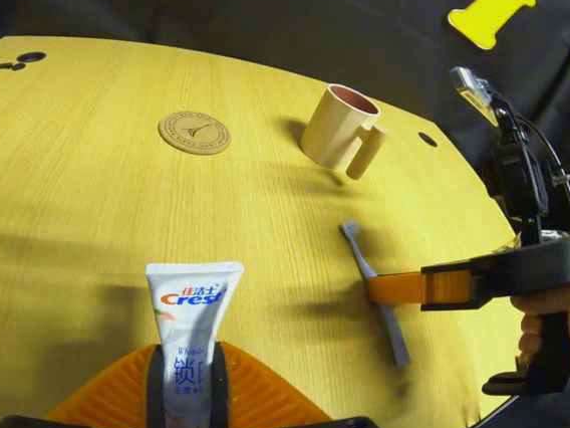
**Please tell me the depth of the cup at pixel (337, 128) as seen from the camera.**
39.3 cm

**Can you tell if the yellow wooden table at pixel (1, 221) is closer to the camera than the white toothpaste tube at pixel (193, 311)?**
no

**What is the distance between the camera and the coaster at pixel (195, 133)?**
37.2 cm

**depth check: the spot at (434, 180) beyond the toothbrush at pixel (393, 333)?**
yes

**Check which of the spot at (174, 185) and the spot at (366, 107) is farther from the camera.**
the spot at (366, 107)

